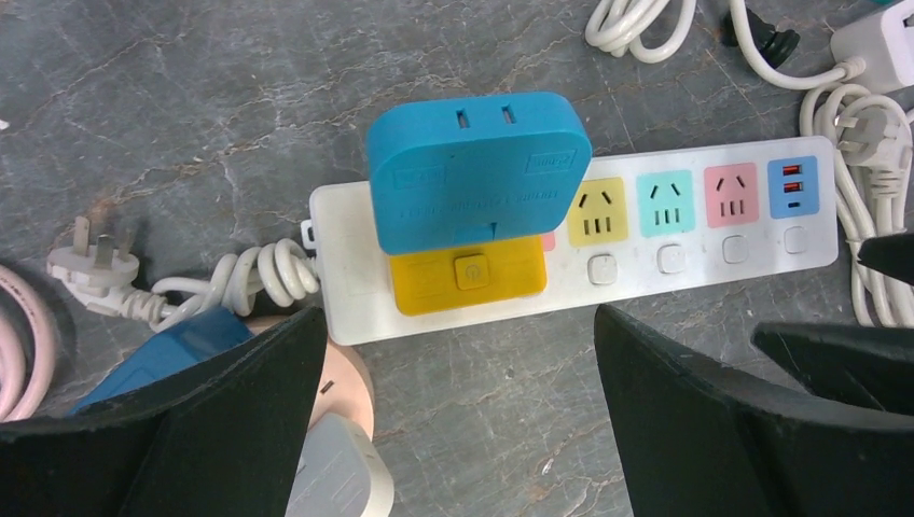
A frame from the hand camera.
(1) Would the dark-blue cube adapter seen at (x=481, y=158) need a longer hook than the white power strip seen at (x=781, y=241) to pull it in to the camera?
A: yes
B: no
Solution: B
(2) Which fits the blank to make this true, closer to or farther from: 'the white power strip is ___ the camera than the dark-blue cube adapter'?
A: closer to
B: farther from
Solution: B
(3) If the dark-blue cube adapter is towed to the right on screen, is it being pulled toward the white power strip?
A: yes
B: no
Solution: A
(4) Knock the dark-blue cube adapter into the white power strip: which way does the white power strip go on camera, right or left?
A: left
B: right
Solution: B
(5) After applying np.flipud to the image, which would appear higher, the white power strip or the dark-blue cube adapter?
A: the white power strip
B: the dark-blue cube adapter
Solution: A
